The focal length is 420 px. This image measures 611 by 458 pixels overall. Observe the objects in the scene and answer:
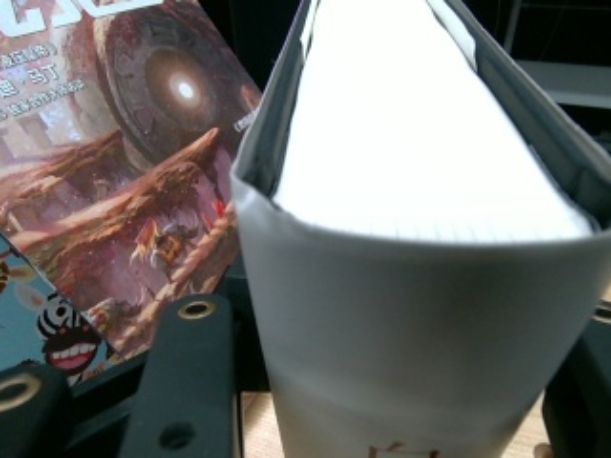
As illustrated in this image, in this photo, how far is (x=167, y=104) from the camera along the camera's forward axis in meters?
0.23

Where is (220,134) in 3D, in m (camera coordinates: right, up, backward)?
(-0.051, 0.058, -0.258)

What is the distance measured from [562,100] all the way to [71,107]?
177.2 cm

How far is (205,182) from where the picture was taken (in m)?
0.24

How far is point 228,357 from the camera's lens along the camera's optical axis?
66 millimetres

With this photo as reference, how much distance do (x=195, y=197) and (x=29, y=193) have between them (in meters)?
0.08

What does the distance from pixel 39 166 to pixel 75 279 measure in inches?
1.94

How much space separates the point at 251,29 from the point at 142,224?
122.0 centimetres

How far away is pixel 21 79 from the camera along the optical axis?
18.4 centimetres

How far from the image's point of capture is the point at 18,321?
219 mm

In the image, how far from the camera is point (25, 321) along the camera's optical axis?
0.729 feet

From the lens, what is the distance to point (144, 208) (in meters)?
0.21

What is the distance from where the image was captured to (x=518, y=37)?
4.892 ft

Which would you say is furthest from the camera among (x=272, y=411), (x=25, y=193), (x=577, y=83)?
(x=577, y=83)

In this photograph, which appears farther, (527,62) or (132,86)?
(527,62)

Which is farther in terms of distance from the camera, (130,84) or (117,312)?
(130,84)

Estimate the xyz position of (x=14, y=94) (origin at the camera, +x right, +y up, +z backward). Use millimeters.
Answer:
(-119, 55, -180)

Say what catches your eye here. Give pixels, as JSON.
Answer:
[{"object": "grey book", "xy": [434, 218]}]
